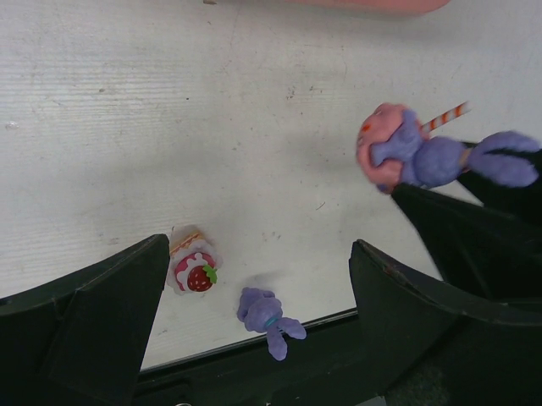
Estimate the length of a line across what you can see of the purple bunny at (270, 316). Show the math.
Actual size ≈ 3.3 cm
Opposite edges: (255, 331), (280, 307)
Size in pixels = √((280 − 255)² + (331 − 307)²) = 35 px
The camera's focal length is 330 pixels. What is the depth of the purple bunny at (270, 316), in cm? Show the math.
Depth = focal length × actual size ÷ size in pixels = 330 × 3.3 ÷ 35 = 31.1 cm
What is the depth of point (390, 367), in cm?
9.8
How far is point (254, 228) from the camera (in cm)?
35.4
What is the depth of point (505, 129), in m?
0.491
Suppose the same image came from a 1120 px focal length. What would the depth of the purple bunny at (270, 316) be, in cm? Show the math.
Depth = focal length × actual size ÷ size in pixels = 1120 × 3.3 ÷ 35 = 105.6 cm
